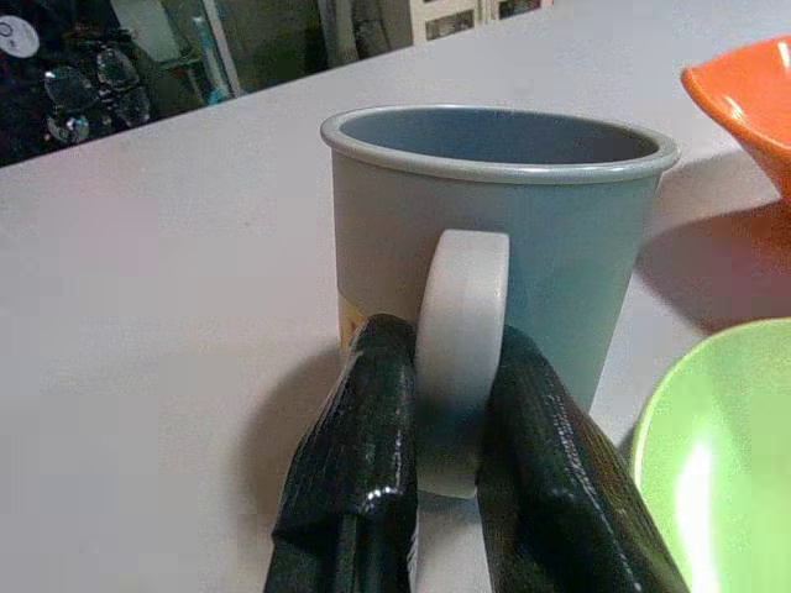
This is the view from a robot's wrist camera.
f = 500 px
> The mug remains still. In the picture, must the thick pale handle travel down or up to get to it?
up
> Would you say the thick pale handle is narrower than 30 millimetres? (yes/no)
Yes.
